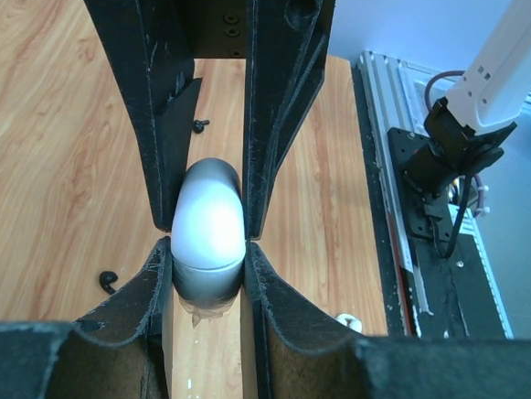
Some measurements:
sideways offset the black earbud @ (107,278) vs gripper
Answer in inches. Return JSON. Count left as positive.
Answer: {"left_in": 4.1}
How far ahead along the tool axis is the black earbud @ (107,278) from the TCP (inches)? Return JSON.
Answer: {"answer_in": 4.1}
